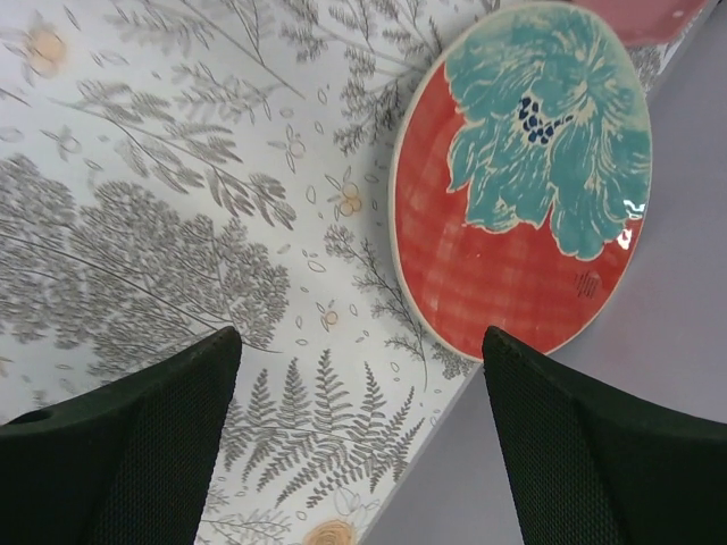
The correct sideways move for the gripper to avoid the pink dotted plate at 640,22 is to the left.
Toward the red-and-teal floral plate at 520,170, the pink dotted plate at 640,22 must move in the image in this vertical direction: down.
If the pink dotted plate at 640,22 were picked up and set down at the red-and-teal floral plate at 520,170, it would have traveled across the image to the left.
